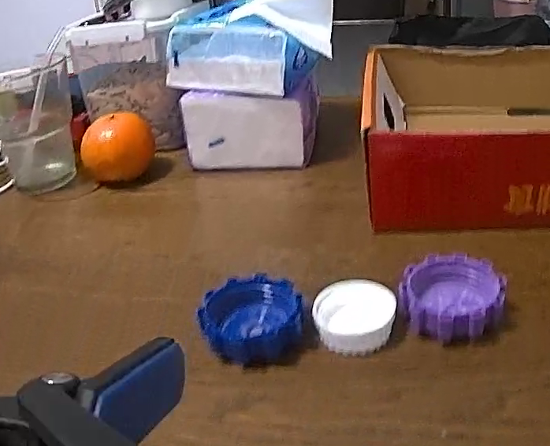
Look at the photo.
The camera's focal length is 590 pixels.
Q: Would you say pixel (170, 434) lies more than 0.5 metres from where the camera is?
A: no
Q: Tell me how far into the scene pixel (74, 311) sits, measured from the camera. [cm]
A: Roughly 34.1 centimetres.
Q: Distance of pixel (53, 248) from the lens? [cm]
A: The camera is 40.9 centimetres from pixel (53, 248).
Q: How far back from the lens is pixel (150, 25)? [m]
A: It's roughly 0.476 metres from the lens.
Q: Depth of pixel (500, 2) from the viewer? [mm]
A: It's about 2471 millimetres away.
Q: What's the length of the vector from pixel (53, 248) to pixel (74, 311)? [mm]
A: Best guess: 86 millimetres.
